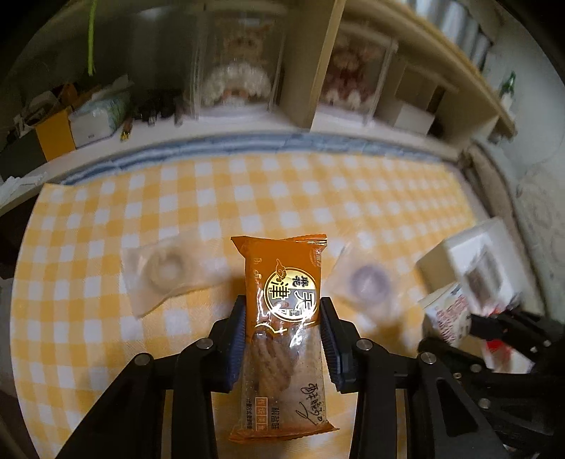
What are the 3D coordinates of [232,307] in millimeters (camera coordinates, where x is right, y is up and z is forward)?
(-32, -39, 133)

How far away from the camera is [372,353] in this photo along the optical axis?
0.230 ft

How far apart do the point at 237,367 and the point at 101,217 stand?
6.35 inches

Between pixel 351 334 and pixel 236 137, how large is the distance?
227mm

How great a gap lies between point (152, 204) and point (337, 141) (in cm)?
23.1

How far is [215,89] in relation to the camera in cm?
23.1

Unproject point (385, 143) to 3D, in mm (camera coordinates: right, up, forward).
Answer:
(166, 166, 303)

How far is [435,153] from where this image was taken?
375 mm

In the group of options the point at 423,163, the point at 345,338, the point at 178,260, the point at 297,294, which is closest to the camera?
the point at 345,338

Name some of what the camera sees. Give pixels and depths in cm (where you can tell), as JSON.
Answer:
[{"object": "orange packet", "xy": [282, 279], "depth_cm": 11.1}, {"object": "pale ring pastry", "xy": [166, 268]}]

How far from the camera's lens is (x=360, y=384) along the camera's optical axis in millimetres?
65

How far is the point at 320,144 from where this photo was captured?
9.65 inches

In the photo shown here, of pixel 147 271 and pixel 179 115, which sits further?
pixel 179 115

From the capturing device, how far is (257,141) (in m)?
0.225

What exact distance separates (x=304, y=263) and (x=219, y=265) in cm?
6.2

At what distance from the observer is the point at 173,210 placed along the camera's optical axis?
156 mm

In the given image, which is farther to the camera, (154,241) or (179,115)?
(179,115)

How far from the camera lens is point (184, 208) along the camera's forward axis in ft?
0.522
